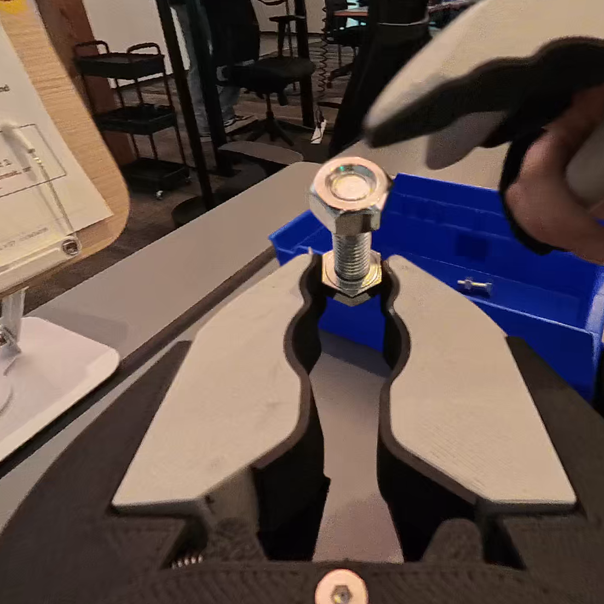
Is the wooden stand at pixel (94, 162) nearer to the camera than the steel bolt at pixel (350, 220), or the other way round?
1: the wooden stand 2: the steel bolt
2: the steel bolt

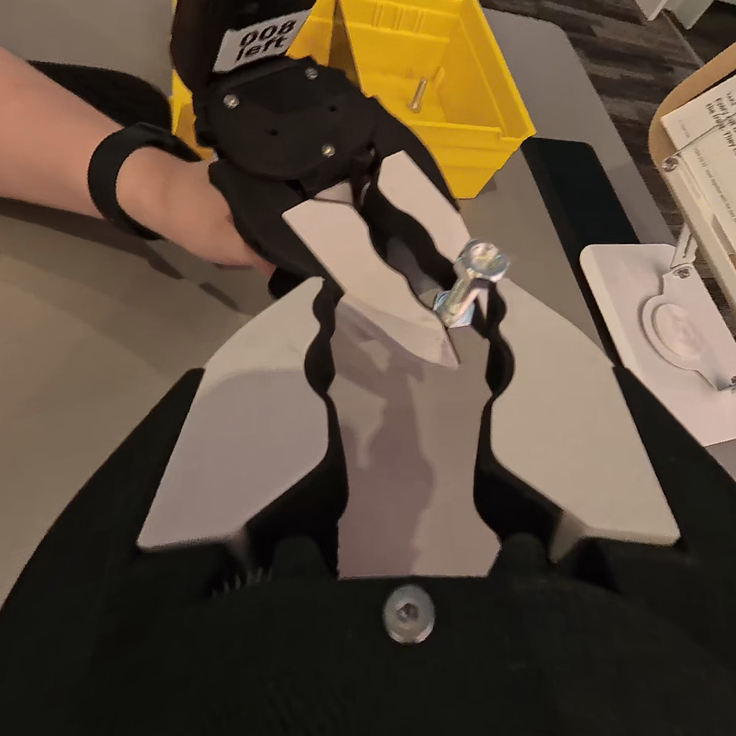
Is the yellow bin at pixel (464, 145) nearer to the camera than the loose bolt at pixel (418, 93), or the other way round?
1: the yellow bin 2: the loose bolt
1: the yellow bin

